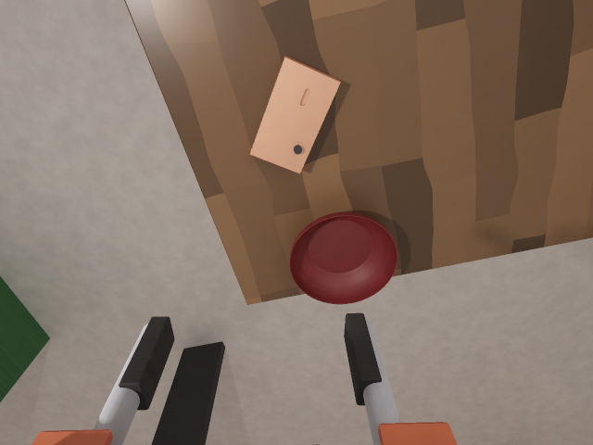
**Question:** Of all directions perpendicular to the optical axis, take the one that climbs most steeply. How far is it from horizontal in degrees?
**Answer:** 29°

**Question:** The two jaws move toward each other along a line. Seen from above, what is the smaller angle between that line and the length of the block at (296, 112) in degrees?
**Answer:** 67°

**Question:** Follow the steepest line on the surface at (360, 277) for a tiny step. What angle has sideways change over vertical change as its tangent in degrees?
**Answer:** 49°

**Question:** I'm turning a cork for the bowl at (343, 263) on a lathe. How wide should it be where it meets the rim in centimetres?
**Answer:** 16 centimeters

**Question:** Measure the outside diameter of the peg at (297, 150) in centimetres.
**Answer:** 1 centimeter

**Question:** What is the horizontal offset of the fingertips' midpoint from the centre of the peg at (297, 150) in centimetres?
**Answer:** 4 centimeters

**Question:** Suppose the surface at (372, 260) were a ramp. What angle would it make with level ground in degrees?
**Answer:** 35°

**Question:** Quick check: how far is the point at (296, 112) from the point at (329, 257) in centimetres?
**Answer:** 24 centimeters

